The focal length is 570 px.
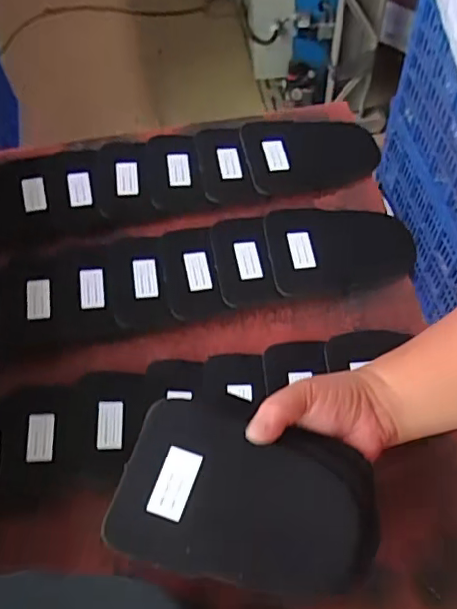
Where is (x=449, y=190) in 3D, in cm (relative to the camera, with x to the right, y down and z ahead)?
(46.6, -22.9, 122.2)

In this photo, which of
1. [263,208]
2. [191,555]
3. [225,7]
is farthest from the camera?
[225,7]

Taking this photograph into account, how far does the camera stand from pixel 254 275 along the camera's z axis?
54.3 cm

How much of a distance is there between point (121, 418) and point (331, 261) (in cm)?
24.4

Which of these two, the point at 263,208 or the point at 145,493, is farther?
the point at 263,208

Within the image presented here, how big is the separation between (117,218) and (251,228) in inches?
5.29

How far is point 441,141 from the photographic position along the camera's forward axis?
4.039 ft

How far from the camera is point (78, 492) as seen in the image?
0.44m

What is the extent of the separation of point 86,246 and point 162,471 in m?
0.30

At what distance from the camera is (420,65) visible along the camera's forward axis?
1248mm

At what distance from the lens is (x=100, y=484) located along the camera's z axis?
1.456 feet

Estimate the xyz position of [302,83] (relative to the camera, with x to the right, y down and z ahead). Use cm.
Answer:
(20.7, -59.3, 167.2)

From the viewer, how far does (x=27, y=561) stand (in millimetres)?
418

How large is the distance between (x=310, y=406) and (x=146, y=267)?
256 millimetres

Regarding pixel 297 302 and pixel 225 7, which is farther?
pixel 225 7

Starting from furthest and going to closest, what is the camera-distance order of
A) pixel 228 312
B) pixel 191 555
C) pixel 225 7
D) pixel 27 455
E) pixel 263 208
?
pixel 225 7, pixel 263 208, pixel 228 312, pixel 27 455, pixel 191 555

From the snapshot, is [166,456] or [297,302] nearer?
[166,456]

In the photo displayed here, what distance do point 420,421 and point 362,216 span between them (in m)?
0.26

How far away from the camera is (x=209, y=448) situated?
33.9 centimetres

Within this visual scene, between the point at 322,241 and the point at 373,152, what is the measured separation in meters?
0.13

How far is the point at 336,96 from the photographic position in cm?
163.7

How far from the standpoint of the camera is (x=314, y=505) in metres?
0.32

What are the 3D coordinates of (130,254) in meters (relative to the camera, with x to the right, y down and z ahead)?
(-0.092, -0.043, 0.558)
